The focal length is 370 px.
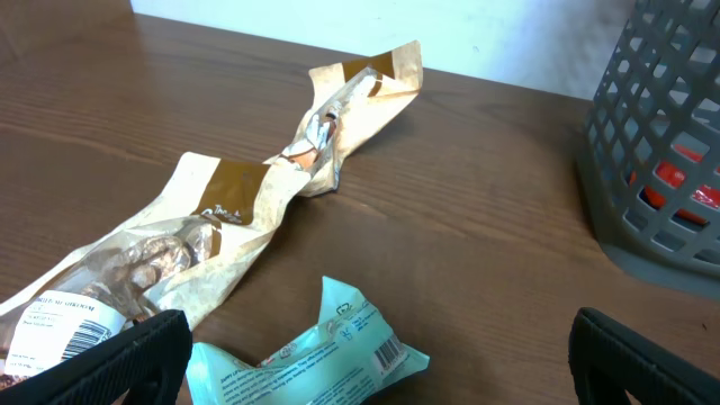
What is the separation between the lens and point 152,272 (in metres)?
0.229

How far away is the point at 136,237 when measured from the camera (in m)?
0.226

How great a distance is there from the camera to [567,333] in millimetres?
81

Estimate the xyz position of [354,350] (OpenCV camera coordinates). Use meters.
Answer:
(-0.004, 0.077, 0.192)

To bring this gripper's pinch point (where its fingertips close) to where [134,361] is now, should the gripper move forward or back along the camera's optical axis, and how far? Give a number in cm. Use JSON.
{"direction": "back", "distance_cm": 2.7}

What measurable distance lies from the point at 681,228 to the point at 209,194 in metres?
0.354

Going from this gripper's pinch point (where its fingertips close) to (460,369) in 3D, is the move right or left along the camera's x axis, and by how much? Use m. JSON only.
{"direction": "right", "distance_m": 0.064}

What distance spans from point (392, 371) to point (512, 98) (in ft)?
1.537

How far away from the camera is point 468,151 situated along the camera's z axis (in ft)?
1.385

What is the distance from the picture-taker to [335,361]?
185 mm

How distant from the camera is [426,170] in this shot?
386 mm

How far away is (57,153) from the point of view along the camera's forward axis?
0.344 metres

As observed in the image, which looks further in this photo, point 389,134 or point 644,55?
point 389,134

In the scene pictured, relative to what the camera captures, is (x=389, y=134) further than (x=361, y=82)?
Yes

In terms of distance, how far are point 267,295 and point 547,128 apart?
41.6 cm

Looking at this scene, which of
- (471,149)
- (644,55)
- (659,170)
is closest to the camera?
(659,170)

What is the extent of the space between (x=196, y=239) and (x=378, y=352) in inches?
5.32

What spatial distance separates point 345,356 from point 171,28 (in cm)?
62.6

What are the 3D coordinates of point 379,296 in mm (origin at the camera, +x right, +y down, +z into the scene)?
(13, 68, 268)

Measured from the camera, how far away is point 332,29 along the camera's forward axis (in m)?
0.585

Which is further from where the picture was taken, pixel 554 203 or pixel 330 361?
pixel 554 203

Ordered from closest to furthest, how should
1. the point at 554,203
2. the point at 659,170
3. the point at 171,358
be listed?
the point at 171,358 < the point at 659,170 < the point at 554,203

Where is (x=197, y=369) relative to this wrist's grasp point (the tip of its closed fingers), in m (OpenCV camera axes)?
(-0.038, 0.005, -0.010)

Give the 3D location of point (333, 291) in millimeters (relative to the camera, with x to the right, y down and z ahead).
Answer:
(-18, 55, 227)

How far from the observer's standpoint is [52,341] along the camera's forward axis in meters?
0.171

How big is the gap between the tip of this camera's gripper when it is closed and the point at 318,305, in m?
0.169

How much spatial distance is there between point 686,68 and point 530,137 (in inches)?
8.64
